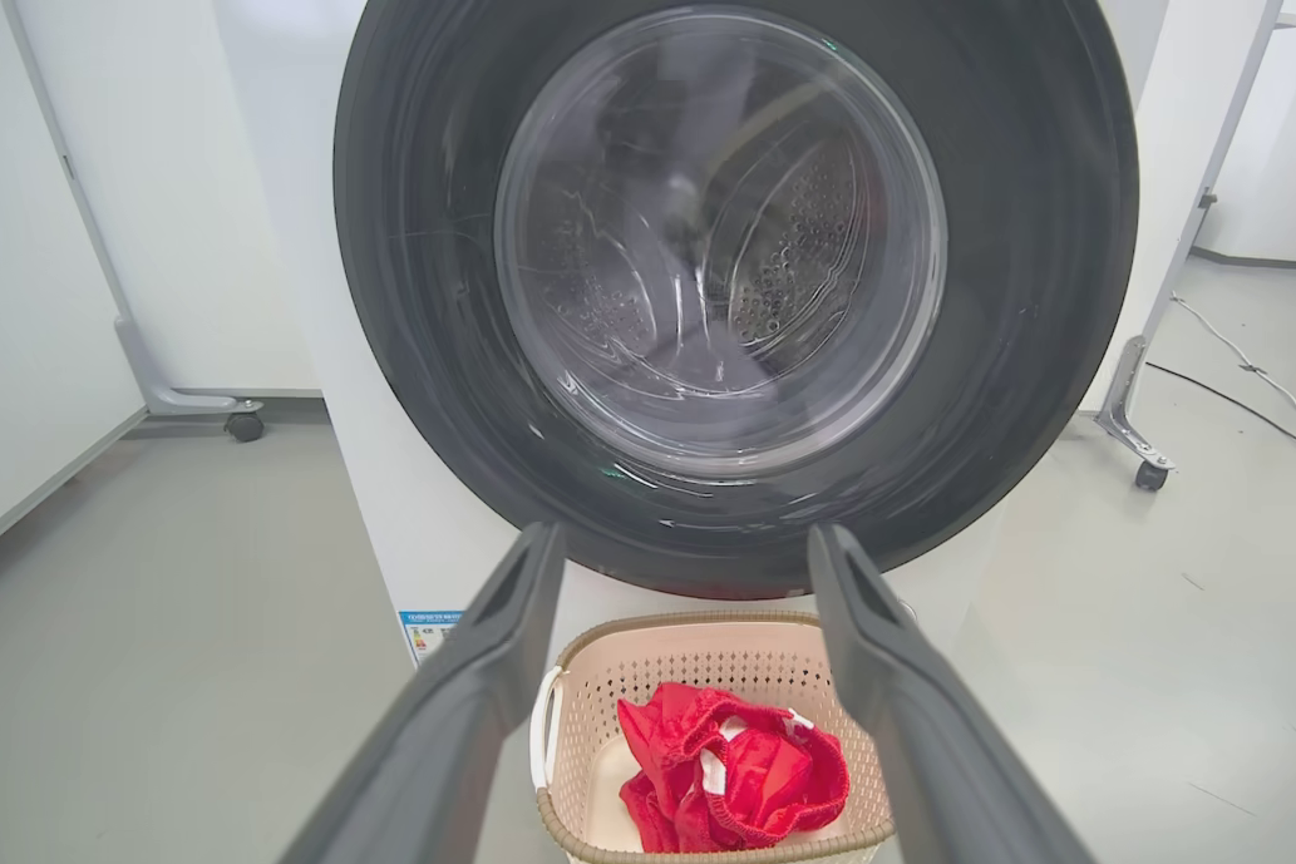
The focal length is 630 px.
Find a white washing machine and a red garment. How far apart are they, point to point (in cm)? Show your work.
White washing machine: at (705, 246), depth: about 45.7 cm
Red garment: at (739, 781), depth: about 43.3 cm
Gap across the image: about 38.1 cm
Depth gap = 45.7 - 43.3 = 2.4 cm
Straight-line distance = sqrt(gap across the image^2 + depth gap^2) = sqrt(38.1^2 + 2.4^2) = 38.2 cm
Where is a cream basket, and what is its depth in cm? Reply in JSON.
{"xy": [750, 653], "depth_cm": 57.8}
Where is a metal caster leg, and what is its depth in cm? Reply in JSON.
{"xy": [1113, 421], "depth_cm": 113.3}
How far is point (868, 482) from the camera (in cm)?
43.2
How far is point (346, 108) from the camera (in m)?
0.354
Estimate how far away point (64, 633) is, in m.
0.687
